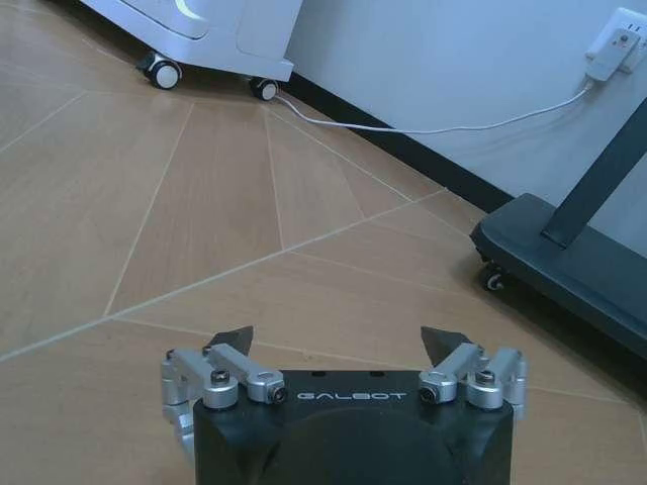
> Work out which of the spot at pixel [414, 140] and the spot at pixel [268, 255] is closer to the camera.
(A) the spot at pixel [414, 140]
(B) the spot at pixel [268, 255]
(B) the spot at pixel [268, 255]
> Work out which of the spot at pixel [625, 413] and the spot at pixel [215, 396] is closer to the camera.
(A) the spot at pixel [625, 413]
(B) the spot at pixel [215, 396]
(B) the spot at pixel [215, 396]
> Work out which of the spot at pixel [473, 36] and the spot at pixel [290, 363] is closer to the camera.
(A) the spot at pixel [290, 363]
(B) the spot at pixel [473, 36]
(A) the spot at pixel [290, 363]
